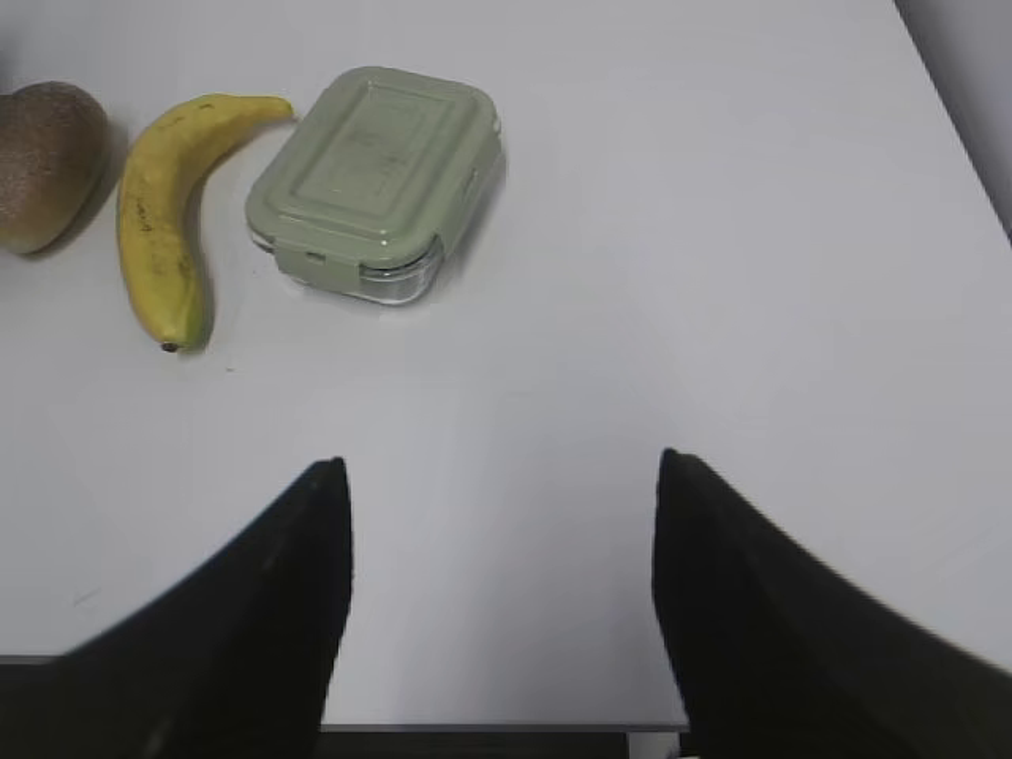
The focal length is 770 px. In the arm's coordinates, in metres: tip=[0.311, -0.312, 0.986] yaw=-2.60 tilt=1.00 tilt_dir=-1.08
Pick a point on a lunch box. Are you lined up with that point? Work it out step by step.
Lunch box: at (377, 181)
Going straight down, the gripper lands at: (449, 722)
Gap right in the picture ≈ -0.046 m
Gap up in the picture ≈ 0.246 m
Picture right, in the arm's axes = (cos(yaw), sin(yaw)) = (cos(-2.60), sin(-2.60)) = (-0.857, -0.516)
Picture up, in the arm's axes = (-sin(yaw), cos(yaw)) = (0.516, -0.857)
Move = gap right × picture right + gap up × picture up = -0.046 × (-0.857, -0.516) + 0.246 × (0.516, -0.857) = (0.166, -0.187) m
Target = tip + move = (0.311, -0.312) + (0.166, -0.187) = (0.477, -0.499) m
Length of the move = √(0.166² + (-0.187)²) = 0.250 m
Lined up (within 0.02 m)? 0.250 ≥ 0.02, so no
